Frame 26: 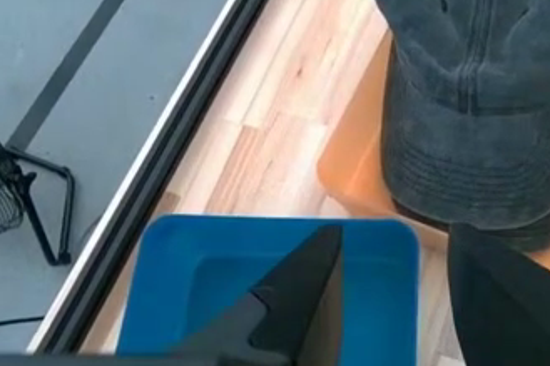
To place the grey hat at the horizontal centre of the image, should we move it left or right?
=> left
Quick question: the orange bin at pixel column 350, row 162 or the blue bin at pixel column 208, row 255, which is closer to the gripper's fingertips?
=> orange bin
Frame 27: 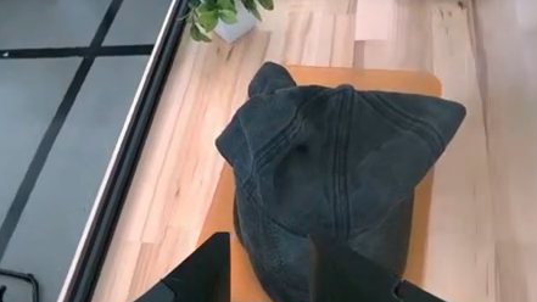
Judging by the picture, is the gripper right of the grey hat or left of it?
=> left
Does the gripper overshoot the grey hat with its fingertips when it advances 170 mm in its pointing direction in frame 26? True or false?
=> False.
